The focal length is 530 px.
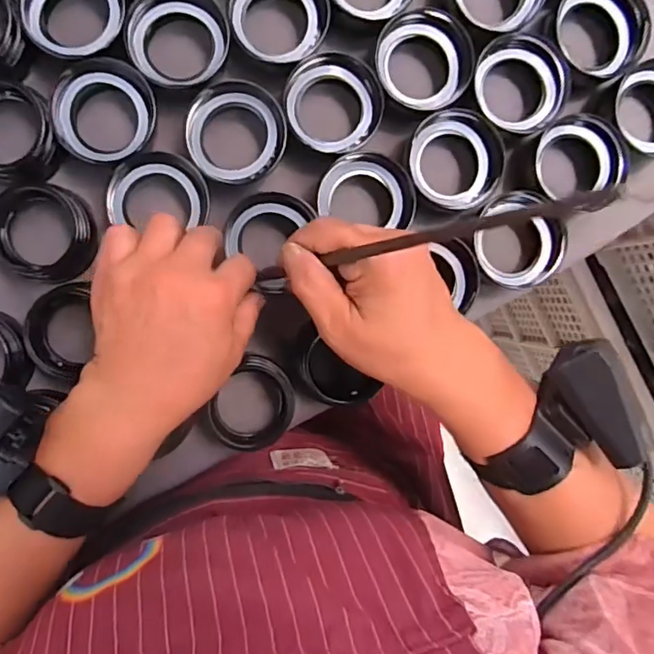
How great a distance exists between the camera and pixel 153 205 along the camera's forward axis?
36.6 cm

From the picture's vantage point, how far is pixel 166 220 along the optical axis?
30.0cm

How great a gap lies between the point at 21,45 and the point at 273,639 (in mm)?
385

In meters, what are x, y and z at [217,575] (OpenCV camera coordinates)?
(-0.056, 0.125, 0.265)

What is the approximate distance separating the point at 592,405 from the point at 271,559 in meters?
0.192

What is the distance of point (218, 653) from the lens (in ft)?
0.752

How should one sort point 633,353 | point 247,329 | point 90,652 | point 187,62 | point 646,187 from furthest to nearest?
1. point 633,353
2. point 646,187
3. point 187,62
4. point 247,329
5. point 90,652

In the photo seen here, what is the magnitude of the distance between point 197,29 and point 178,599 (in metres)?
0.366

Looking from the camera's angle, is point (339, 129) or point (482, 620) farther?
point (339, 129)

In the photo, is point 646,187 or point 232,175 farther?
point 646,187

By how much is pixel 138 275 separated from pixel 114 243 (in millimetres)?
25

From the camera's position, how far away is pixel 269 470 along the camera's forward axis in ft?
1.357

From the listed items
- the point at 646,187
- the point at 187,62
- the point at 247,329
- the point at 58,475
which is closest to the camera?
the point at 58,475

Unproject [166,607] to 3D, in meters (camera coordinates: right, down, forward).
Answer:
(-0.077, 0.133, 0.249)

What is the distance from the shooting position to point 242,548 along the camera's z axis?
0.279 meters

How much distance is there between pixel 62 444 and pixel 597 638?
0.937 ft

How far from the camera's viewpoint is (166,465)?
373 mm

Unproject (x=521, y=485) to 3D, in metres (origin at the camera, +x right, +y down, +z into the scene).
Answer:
(0.111, 0.091, 0.322)

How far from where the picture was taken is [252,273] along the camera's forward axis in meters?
0.315

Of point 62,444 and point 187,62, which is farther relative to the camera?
point 187,62

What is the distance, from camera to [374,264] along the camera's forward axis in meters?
0.273

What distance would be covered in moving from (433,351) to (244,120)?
0.216 meters

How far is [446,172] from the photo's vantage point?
1.313 feet
